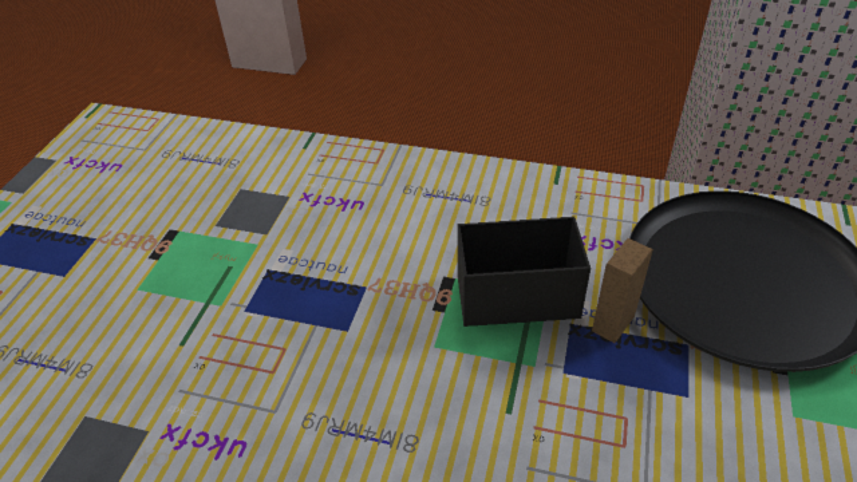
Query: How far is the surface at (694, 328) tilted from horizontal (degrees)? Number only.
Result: 1
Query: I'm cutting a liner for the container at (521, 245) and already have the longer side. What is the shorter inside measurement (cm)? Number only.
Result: 7
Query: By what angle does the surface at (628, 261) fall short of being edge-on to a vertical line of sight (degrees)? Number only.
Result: 90
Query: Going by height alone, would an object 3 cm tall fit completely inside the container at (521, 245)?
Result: Yes.
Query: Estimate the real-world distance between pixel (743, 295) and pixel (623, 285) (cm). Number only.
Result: 17
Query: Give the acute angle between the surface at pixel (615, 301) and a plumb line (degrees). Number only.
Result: 0
